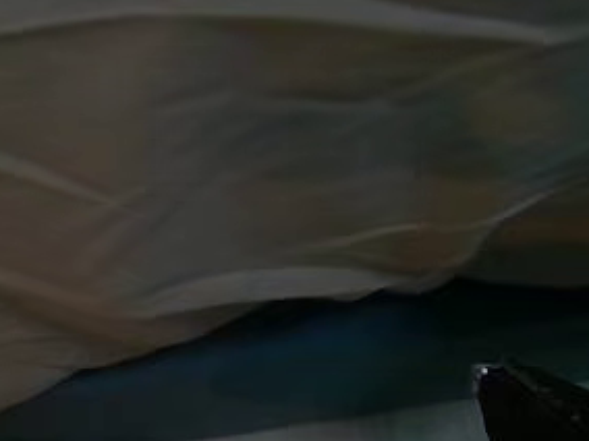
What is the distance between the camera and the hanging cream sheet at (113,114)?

15.7 cm

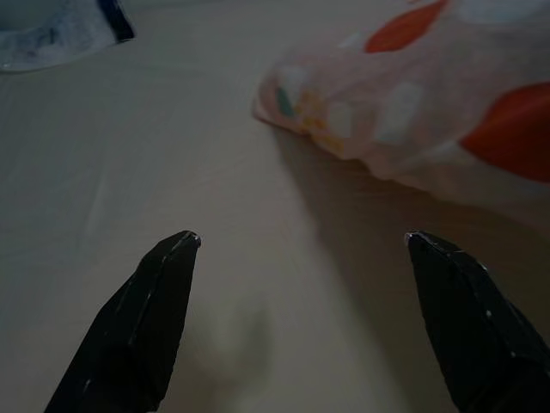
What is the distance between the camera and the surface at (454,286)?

8.2 cm

